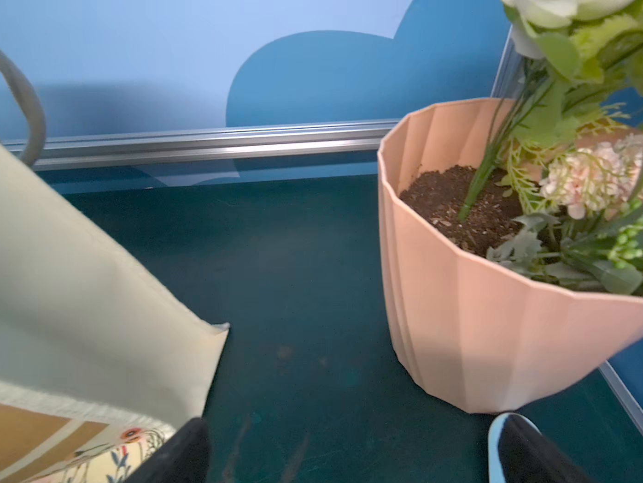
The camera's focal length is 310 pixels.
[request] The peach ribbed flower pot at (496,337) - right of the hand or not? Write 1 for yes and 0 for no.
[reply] 1
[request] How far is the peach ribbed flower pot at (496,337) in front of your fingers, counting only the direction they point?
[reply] 7.4 cm ahead.
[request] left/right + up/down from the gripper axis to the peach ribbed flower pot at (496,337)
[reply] Move 8.2 cm to the right and 2.1 cm down.
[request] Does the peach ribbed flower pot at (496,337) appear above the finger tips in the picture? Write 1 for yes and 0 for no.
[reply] 1.
